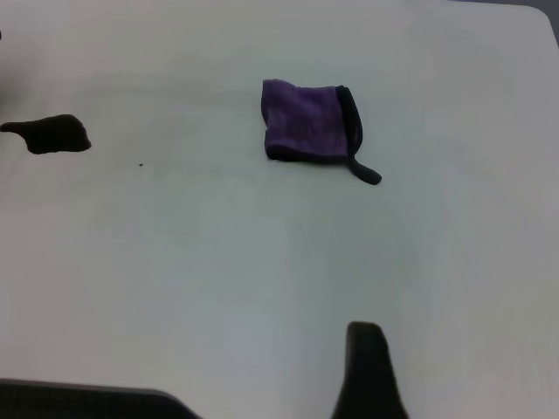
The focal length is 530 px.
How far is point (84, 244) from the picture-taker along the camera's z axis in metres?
0.533

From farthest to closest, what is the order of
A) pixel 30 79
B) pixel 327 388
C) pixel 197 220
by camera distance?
1. pixel 30 79
2. pixel 197 220
3. pixel 327 388

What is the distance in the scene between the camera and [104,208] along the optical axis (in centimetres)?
55.7

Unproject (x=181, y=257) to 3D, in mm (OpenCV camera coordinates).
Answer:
(-93, 43, 528)

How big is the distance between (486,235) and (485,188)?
0.060 meters

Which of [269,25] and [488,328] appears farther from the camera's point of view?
[269,25]

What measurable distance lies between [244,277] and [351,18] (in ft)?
1.351

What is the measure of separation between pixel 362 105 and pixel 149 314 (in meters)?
0.349

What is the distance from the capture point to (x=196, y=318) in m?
0.494

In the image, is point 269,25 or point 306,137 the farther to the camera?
point 269,25

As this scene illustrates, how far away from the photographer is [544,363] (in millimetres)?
479

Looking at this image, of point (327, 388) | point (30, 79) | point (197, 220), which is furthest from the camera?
point (30, 79)

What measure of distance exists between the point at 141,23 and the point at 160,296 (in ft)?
1.309

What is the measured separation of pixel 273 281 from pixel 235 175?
134mm

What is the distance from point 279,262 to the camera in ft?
1.729

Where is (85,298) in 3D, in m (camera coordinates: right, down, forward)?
(-0.178, 0.079, 0.503)

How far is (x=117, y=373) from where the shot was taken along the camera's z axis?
1.530 feet

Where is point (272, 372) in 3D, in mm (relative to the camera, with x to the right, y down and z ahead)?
(-2, 140, 469)

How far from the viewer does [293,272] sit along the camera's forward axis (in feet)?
1.711

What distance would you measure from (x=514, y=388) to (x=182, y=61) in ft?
1.704

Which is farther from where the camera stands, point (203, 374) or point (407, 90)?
point (407, 90)

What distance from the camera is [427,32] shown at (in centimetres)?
71.5

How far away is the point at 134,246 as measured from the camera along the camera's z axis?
1.749 feet
